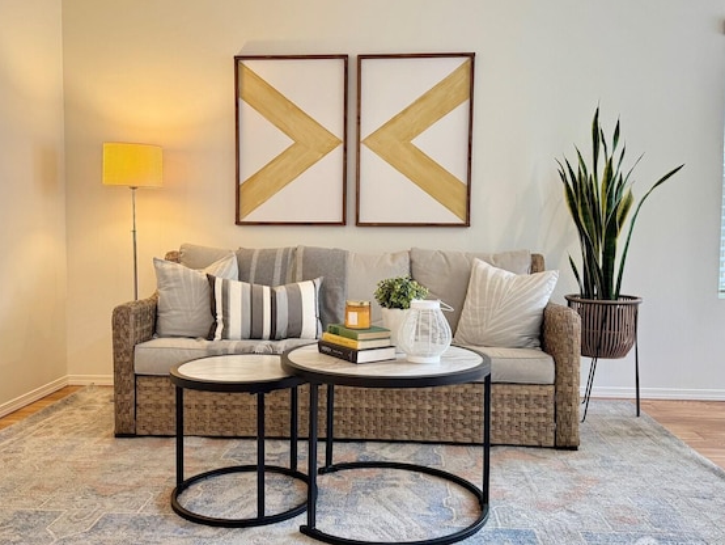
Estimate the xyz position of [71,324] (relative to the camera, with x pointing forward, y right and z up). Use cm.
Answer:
(414, -180, -32)

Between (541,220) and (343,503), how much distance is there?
2.18 m

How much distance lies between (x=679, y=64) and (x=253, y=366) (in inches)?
117

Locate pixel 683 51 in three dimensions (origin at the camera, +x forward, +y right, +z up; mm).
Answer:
(3812, 1808, 1242)

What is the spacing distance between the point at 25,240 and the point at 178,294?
1.03 meters

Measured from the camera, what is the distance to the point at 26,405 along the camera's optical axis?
368cm

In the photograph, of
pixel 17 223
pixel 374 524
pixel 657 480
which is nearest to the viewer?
pixel 374 524

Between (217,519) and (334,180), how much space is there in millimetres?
2228

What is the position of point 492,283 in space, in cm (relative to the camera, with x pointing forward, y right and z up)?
(334, 64, -5)

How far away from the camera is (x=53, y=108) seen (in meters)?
3.95

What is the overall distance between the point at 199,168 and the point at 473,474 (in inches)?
95.0

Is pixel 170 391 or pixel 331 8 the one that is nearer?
pixel 170 391

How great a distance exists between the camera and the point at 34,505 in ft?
7.71

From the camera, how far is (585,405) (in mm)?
3675

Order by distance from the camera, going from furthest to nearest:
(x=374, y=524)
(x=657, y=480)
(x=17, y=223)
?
(x=17, y=223) → (x=657, y=480) → (x=374, y=524)

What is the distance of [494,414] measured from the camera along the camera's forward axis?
9.95 feet

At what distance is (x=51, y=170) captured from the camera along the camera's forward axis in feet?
12.9

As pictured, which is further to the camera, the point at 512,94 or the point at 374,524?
the point at 512,94

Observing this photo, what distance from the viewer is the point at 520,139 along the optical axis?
12.8ft

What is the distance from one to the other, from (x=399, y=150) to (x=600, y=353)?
1.56m

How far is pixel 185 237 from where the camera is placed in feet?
13.3

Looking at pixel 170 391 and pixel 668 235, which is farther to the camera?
pixel 668 235

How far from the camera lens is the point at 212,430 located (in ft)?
10.3
